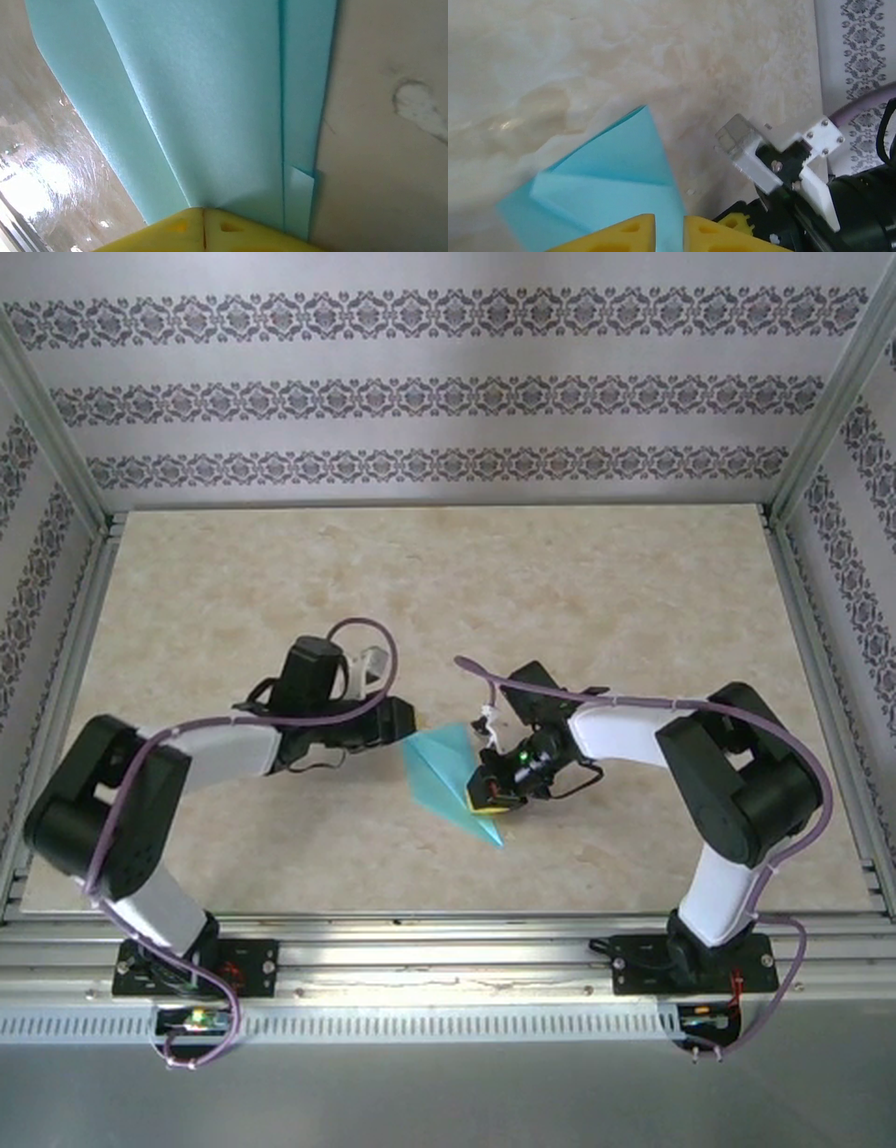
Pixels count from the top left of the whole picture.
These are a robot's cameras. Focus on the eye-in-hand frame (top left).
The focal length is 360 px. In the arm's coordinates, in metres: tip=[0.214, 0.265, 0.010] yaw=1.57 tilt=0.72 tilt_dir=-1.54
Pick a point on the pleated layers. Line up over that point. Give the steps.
Pleated layers: at (201, 34)
Spot straight below the gripper: (207, 223)
Error right in the image ≈ 0.001 m
Error up in the image ≈ 0.052 m
Image right, in the arm's axes = (cos(yaw), sin(yaw)) = (cos(1.57), sin(1.57)) = (0.001, 1.000)
Image up, in the arm's axes = (-sin(yaw), cos(yaw)) = (-1.000, 0.001)
Move = error right × image right + error up × image up = 0.001 × (0.001, 1.000) + 0.052 × (-1.000, 0.001) = (-0.052, 0.001) m
New position = tip + move = (0.214, 0.265) + (-0.052, 0.001) = (0.162, 0.266) m
Distance to move = √((-0.052)² + 0.001²) = 0.052 m
Already lined up (within 0.02 m)? 0.052 ≥ 0.02, so no
